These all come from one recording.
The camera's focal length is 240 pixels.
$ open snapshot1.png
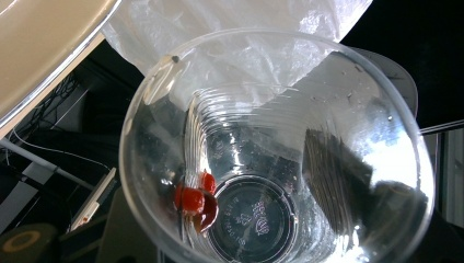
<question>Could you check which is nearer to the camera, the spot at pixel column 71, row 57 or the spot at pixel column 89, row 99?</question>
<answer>The spot at pixel column 71, row 57</answer>
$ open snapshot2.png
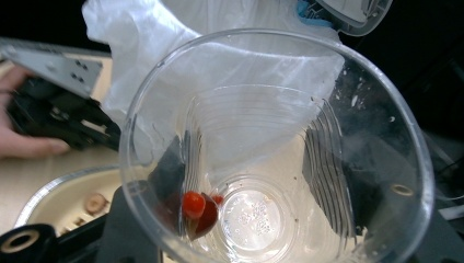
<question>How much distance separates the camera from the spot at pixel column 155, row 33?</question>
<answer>Roughly 17 cm</answer>
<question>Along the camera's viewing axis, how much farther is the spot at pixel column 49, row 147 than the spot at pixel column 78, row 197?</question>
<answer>Roughly 7 cm</answer>
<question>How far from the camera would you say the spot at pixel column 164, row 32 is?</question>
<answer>Roughly 17 cm</answer>
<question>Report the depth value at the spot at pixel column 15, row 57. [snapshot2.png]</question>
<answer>Roughly 20 cm</answer>
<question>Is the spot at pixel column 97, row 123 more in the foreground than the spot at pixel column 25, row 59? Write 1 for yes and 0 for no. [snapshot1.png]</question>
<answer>0</answer>
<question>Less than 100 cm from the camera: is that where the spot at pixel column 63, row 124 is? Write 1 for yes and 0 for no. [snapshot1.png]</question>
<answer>0</answer>
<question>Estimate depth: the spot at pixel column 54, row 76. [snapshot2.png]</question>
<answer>Roughly 22 cm</answer>
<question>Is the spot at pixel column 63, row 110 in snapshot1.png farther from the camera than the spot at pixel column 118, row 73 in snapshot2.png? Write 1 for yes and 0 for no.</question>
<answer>1</answer>
